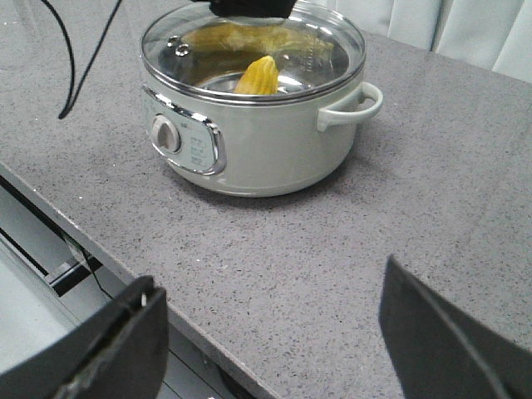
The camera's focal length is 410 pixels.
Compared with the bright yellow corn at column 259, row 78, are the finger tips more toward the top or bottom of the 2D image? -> The finger tips are closer to the bottom edge than the bright yellow corn at column 259, row 78.
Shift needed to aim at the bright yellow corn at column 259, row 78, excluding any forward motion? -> Just 0.011 m to the left and 0.024 m up.
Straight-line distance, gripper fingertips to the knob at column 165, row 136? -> The knob at column 165, row 136 is 0.317 m away.
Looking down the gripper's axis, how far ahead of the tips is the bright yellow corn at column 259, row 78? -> 0.403 m.
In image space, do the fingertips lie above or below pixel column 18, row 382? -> In the picture, the fingertips are above pixel column 18, row 382.
